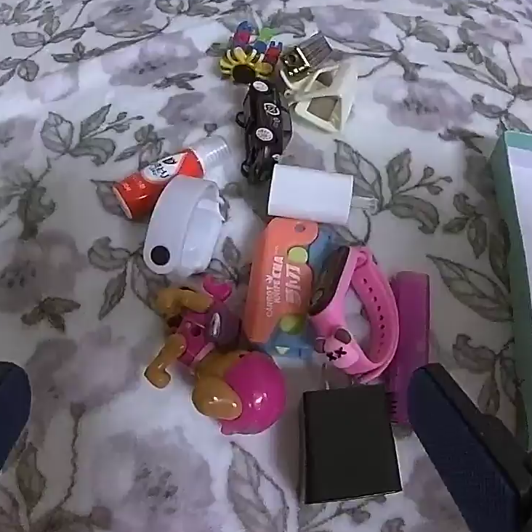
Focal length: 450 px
If a line-scan sensor read this frame column by column starting from the left edge, which would it capture first, the white charger @ x=310, y=194 or the pink toy dog @ x=225, y=365?
1) the pink toy dog 2) the white charger
1)
With y measured upward from the image's bottom edge, is the y of the orange toy @ x=280, y=281 greater than the y of the black toy car @ x=267, y=129?
1) no 2) yes
1)
If the white round holder @ x=185, y=228 slid sideways at a constant speed, which way, right or left, would get it out of the photo sooner?
1) right 2) left
2)
